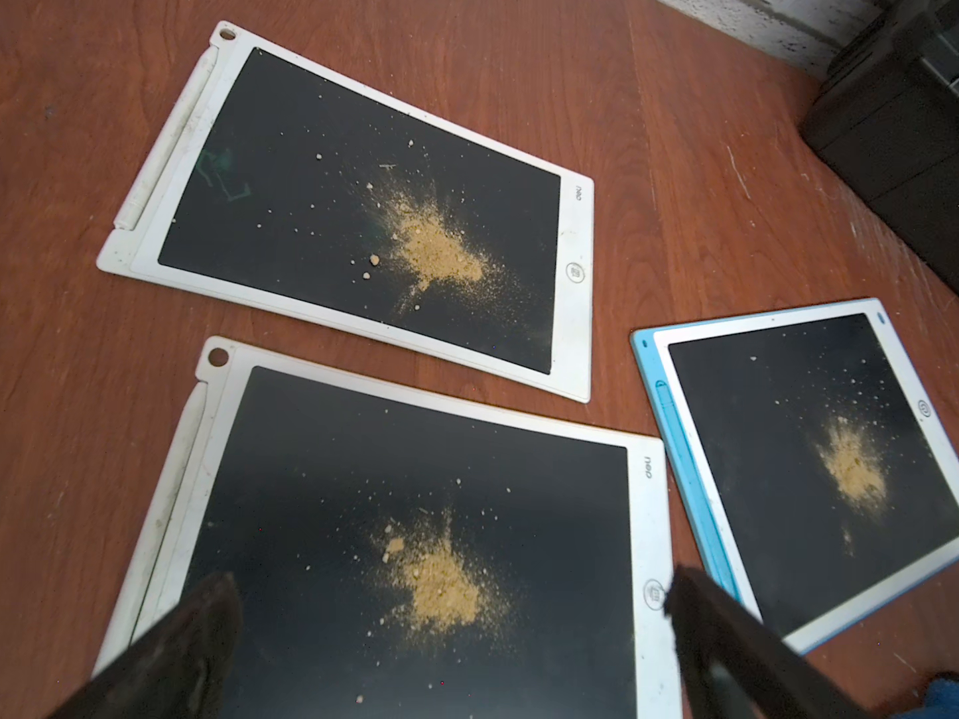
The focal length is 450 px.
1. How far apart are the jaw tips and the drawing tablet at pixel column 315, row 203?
About 20.0 cm.
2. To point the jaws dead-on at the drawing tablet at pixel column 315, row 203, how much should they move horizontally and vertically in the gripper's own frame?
Left by 7.6 cm, up by 3.8 cm.
